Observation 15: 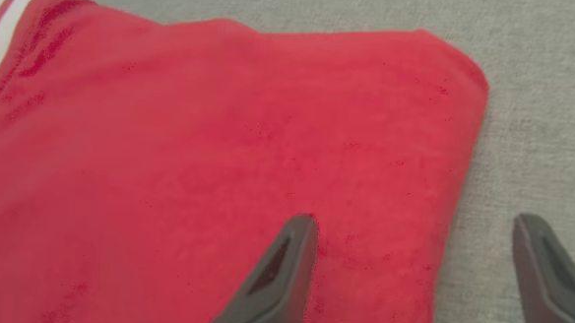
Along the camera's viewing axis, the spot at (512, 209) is 12.9 centimeters out.
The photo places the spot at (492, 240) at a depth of 12.6 centimeters.
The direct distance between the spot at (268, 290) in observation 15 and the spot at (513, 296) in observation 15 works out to 6.8 centimeters.
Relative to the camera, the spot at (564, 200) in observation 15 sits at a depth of 12.4 centimeters.
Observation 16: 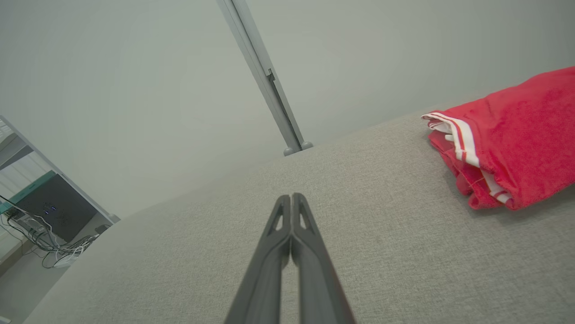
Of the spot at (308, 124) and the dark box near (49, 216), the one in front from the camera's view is the spot at (308, 124).
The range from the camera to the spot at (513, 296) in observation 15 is 11.5 centimeters.
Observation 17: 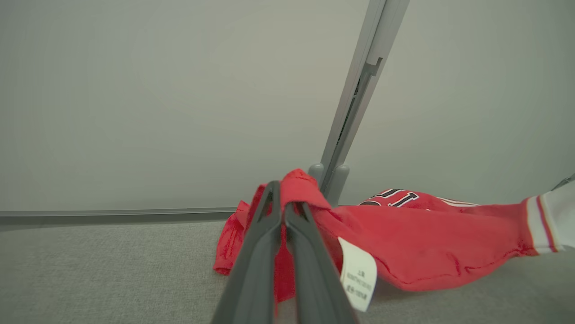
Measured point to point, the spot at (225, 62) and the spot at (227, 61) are 0.4 centimeters apart.
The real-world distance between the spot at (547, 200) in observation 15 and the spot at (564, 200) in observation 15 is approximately 0.5 centimeters.
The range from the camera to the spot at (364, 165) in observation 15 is 13.0 centimeters.
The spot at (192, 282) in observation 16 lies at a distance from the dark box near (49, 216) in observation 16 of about 201.4 centimeters.
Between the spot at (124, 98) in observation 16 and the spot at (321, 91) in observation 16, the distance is 67.4 centimeters.
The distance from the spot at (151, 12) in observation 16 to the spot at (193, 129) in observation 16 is 35.1 centimeters.
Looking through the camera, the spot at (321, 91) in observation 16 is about 68.9 centimeters away.
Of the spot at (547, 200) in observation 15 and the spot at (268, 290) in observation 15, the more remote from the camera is the spot at (547, 200) in observation 15.
